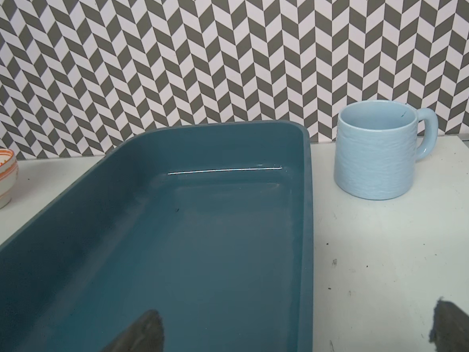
If you want to line up with the blue tray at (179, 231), is it a left or a right move? left
how far till the fingertips are even with the blue tray 17.5 cm
